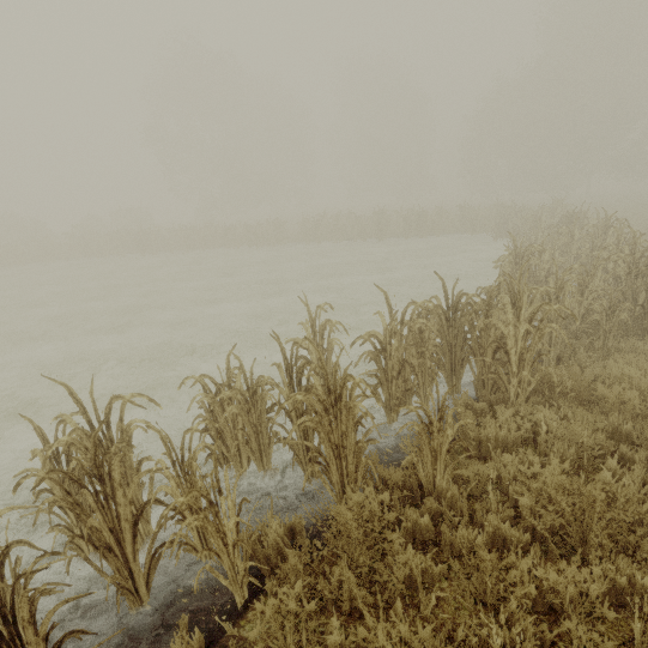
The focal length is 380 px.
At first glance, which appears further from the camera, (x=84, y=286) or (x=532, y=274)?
(x=84, y=286)

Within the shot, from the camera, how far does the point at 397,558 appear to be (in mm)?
3101

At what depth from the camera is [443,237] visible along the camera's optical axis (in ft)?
78.8

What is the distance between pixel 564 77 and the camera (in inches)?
1236

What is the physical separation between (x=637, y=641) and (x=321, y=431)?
271cm

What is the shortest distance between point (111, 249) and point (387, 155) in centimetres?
3305

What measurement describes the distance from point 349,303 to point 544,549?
34.0 ft

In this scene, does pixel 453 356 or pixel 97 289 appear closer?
pixel 453 356

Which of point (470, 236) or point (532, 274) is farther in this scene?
point (470, 236)

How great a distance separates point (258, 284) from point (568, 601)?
1586 centimetres

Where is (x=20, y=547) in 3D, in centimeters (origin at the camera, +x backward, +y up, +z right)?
(-429, -250, -337)

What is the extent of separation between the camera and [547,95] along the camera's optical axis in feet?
110

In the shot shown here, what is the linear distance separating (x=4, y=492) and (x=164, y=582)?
3.41 metres

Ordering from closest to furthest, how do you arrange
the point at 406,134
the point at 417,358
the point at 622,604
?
the point at 622,604, the point at 417,358, the point at 406,134

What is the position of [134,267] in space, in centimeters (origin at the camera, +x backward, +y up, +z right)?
(-2327, 329, -1117)

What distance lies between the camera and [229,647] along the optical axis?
2886 mm

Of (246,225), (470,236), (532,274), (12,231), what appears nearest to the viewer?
(532,274)

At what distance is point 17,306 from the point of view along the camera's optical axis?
54.6 feet

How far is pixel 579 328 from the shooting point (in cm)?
696

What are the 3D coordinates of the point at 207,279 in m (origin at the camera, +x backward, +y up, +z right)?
(-18.85, 2.11, -5.59)

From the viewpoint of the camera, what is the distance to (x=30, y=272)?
24.5 metres
